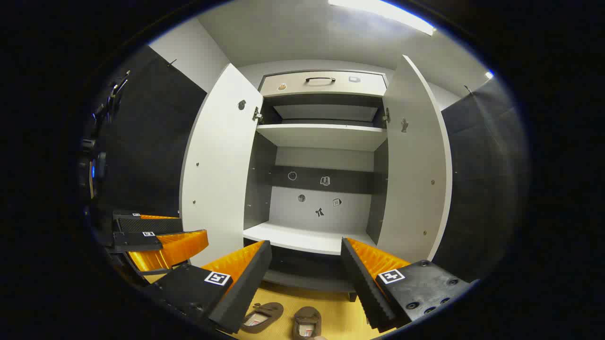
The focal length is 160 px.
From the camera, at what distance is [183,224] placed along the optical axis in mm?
230

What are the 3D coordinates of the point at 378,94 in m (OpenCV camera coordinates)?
(0.280, -0.337, 0.432)

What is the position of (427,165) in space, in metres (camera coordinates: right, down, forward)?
(0.228, -0.019, 0.208)

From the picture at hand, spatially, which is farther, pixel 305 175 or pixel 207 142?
pixel 305 175

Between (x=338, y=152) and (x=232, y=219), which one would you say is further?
(x=338, y=152)

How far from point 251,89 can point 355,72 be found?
0.43 m

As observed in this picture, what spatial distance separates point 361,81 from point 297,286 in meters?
0.91

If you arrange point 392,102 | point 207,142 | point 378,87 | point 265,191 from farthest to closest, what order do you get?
point 265,191
point 378,87
point 392,102
point 207,142

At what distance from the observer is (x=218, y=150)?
1.143 feet

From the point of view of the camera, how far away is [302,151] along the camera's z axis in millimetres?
748

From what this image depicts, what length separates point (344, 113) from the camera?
2.067ft

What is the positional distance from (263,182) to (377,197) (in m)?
0.49

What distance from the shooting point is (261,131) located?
56.1 centimetres

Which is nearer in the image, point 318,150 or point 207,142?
point 207,142

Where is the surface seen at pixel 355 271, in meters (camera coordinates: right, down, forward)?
(0.040, 0.085, 0.089)

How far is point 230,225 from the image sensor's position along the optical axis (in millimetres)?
402

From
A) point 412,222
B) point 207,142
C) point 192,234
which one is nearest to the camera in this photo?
point 192,234

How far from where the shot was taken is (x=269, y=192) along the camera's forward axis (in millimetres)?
727

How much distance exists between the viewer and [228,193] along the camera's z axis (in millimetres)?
397

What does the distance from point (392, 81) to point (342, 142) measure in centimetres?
36.2

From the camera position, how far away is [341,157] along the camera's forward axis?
0.71 metres

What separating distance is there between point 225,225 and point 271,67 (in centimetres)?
201.9

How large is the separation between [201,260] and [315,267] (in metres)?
0.49
